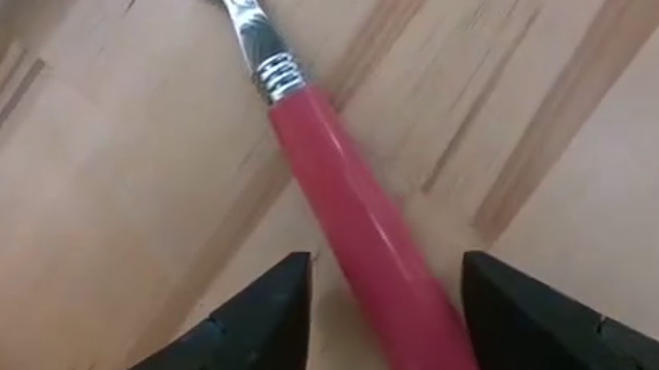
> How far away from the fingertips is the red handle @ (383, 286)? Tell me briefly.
From the end effector fingertips to the red handle @ (383, 286) it is 10 mm.
